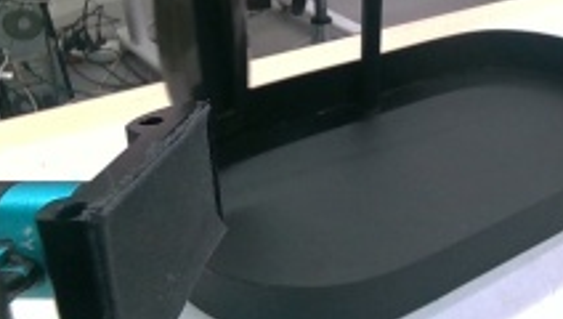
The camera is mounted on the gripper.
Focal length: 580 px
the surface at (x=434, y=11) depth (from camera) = 219.3cm
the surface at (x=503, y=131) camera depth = 33.9cm
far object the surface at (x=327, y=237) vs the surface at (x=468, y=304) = The surface at (x=327, y=237)
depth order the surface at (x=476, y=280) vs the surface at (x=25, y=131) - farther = The surface at (x=25, y=131)
